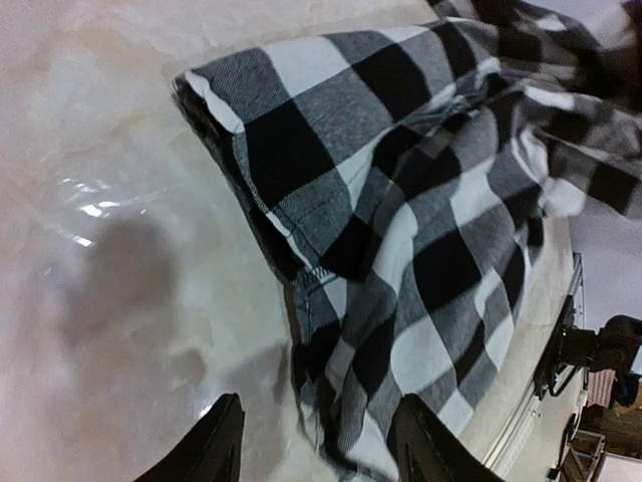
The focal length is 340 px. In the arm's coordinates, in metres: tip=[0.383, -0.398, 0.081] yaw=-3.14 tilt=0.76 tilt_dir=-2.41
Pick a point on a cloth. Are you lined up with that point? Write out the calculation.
Cloth: at (397, 161)
Going straight down, the gripper lands at: (226, 349)
Offset right in the picture ~ 0.094 m
Offset up in the picture ~ 0.101 m
Picture right, in the arm's axes = (cos(yaw), sin(yaw)) = (cos(-3.14), sin(-3.14)) = (-1.000, -0.002)
Picture up, in the arm's axes = (-sin(yaw), cos(yaw)) = (0.002, -1.000)
Move = offset right * picture right + offset up * picture up = 0.094 * (-1.000, -0.002) + 0.101 * (0.002, -1.000) = (-0.094, -0.101) m
New position = tip + move = (0.383, -0.398) + (-0.094, -0.101) = (0.289, -0.499) m
Distance to move = sqrt((-0.094)**2 + (-0.101)**2) = 0.138 m
Lined up (within 0.02 m)? 0.138 >= 0.02, so no
